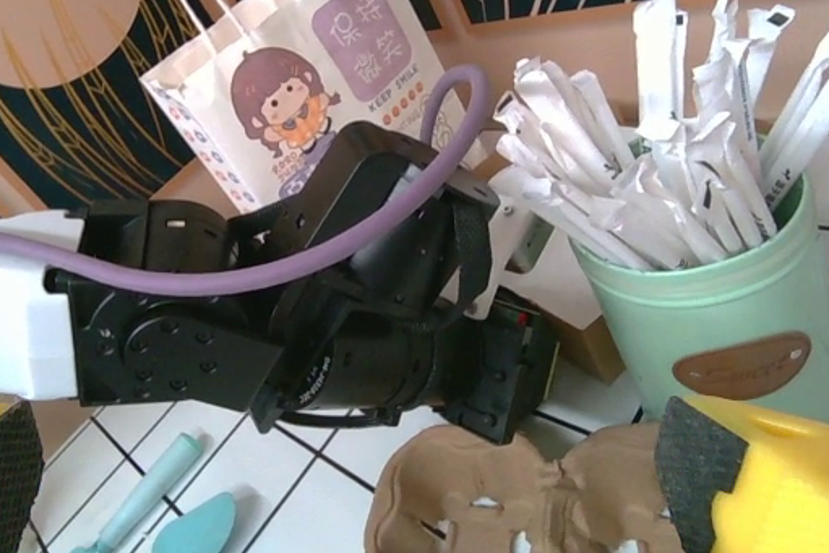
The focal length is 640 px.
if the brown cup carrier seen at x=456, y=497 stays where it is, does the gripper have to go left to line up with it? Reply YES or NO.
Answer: NO.
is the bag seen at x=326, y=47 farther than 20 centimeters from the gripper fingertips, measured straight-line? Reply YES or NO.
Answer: YES.
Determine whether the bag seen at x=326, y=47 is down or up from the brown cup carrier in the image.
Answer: Up.
